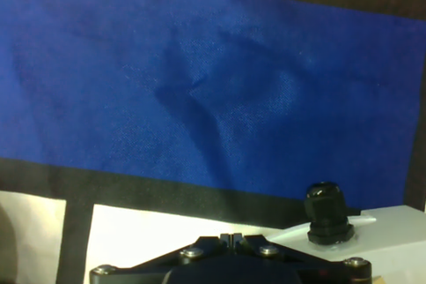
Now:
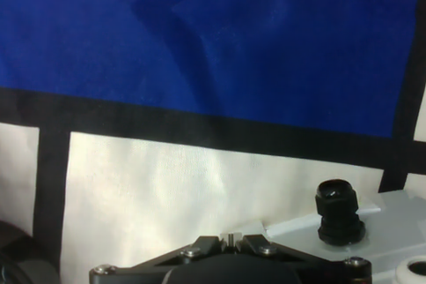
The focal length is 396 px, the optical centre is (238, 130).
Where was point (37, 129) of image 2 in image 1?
[64, 201]
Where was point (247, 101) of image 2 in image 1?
[259, 177]
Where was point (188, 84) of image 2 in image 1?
[204, 160]
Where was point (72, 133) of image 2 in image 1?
[95, 206]
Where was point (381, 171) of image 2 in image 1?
hidden
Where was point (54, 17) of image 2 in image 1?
[86, 101]
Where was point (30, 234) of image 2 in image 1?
out of view
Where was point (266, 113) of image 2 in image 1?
[276, 188]
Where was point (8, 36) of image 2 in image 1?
[45, 118]
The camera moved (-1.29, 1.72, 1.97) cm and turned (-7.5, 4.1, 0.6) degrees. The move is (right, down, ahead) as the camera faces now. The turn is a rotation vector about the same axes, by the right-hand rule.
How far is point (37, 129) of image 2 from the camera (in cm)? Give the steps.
Match in image 1: (64, 201)
Lens distortion: small
With the camera's turn undone = (64, 201) rotated by (7.5, -4.1, -0.6) degrees = (33, 152)
Disparity in y = 152 - 129 = 23 px
Pixels from centre = 152 - 130 = 22 px
Depth = (focal length * move down - pixels from centre * move ahead) / disparity = (396 * 1.72 - 22 * 1.97) / 23 = (681.12 - 43.34) / 23 = 637.78 / 23 = 27.7 cm
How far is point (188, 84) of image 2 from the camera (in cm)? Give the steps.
Match in image 1: (204, 160)
Lens distortion: small
With the camera's turn undone = (204, 160) rotated by (7.5, -4.1, -0.6) degrees = (175, 109)
Disparity in y = 109 - 84 = 25 px
Pixels from centre = 109 - 130 = -21 px
Depth = (focal length * move down - pixels from centre * move ahead) / disparity = (396 * 1.72 - (-21) * 1.97) / 25 = (681.12 - (-41.37)) / 25 = 722.49 / 25 = 28.9 cm
